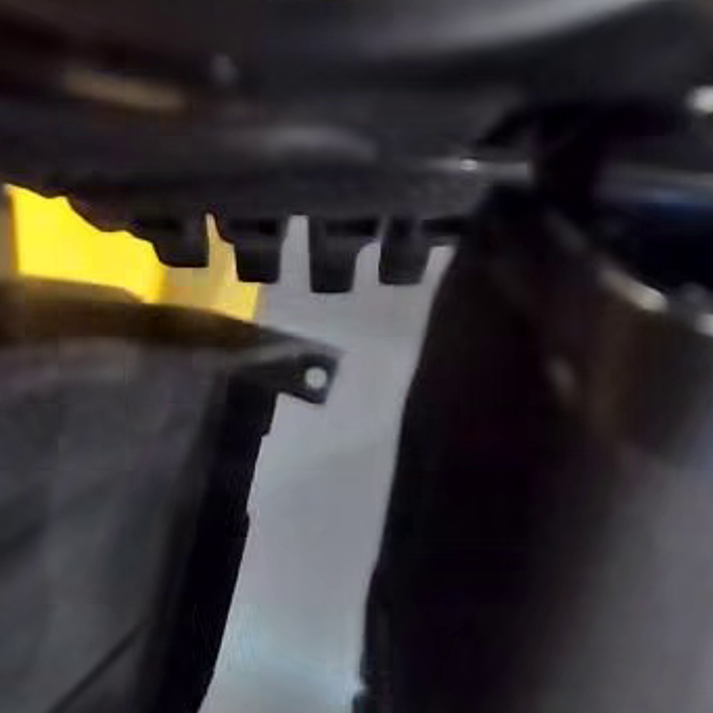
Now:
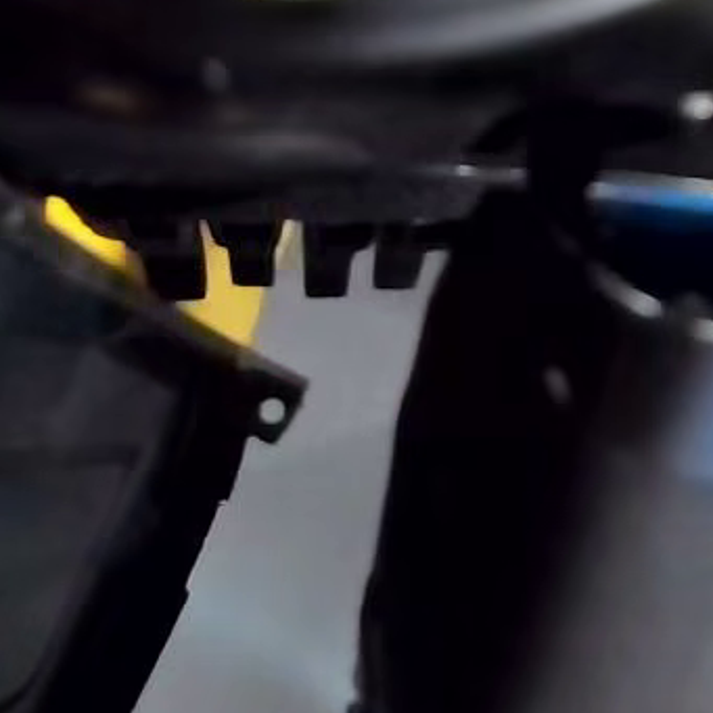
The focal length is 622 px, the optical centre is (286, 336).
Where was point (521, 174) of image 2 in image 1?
on the gripper
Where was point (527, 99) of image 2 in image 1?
on the gripper
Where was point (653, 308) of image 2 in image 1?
on the gripper
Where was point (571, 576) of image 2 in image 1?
on the gripper
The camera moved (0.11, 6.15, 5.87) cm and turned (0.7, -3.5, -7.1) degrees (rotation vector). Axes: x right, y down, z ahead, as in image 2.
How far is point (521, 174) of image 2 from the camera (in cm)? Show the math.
Same point in image 1: it moves with the camera, so can't triangulate
Estimated depth ≈ 6.7 cm
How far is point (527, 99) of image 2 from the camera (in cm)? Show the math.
Same point in image 1: it moves with the camera, so can't triangulate
Estimated depth ≈ 6.0 cm
